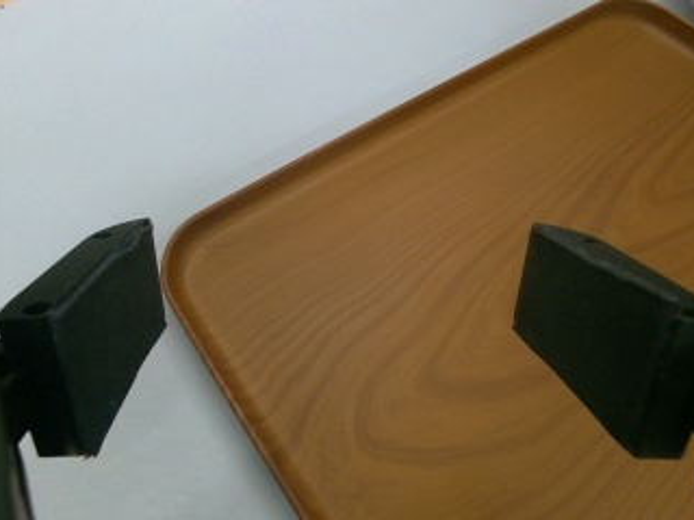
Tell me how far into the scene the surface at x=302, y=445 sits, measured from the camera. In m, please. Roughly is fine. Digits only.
0.19
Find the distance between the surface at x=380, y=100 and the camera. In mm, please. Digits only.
287
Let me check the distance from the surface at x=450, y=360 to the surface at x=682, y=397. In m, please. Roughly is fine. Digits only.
0.14
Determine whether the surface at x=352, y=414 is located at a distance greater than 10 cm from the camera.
Yes.
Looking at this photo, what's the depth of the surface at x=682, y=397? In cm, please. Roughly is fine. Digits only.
8
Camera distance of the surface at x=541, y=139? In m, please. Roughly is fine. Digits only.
0.28
